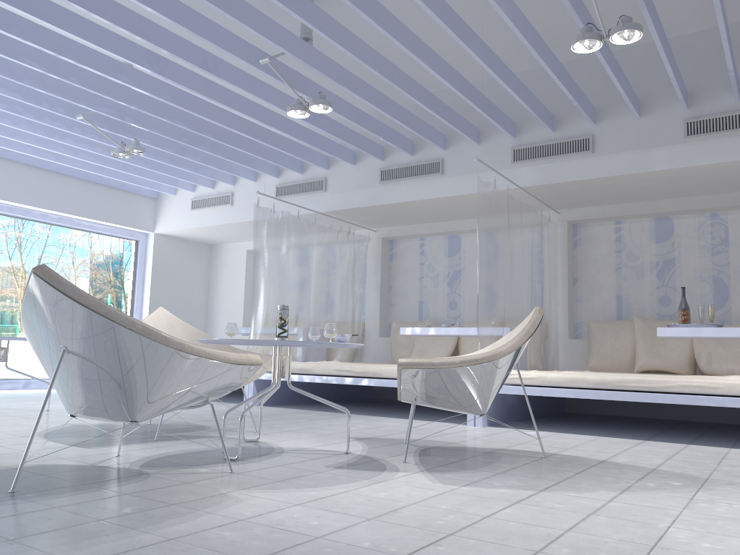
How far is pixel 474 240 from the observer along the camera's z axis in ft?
23.6

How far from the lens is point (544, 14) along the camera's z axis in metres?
4.84

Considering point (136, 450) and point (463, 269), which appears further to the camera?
point (463, 269)

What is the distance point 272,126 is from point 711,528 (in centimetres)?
468

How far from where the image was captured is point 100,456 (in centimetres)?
284

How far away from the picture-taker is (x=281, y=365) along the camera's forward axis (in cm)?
317

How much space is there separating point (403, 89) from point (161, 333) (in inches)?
126

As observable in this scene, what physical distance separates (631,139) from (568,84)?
863 millimetres

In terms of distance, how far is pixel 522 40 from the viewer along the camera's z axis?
157 inches

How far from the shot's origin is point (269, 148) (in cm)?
665

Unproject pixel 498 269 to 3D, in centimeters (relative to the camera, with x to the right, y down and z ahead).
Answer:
(103, -6, 509)

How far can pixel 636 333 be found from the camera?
5771 mm

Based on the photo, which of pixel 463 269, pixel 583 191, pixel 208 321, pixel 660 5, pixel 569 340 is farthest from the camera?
pixel 208 321

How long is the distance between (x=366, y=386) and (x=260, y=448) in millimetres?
4114

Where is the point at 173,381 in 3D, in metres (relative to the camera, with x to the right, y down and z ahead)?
(-0.70, 0.37, 2.29)

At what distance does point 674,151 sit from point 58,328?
181 inches

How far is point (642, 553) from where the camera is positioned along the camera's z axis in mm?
1619

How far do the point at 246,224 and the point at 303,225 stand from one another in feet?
4.55

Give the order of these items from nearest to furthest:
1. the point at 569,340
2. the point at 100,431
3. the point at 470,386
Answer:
the point at 470,386, the point at 100,431, the point at 569,340

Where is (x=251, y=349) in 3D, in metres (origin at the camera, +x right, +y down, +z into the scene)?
(-1.09, 0.66, 5.89)

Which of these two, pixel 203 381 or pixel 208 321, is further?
pixel 208 321

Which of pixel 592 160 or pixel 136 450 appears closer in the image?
pixel 136 450

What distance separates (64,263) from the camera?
9224mm
